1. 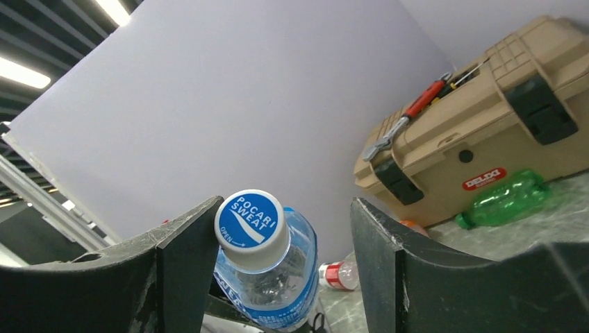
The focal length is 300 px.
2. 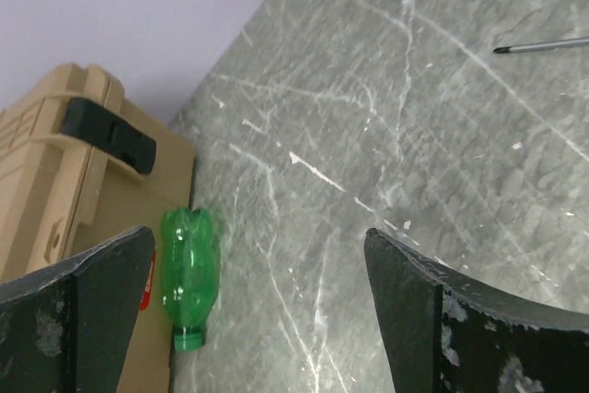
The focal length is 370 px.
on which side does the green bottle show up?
left
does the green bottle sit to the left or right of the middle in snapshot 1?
right
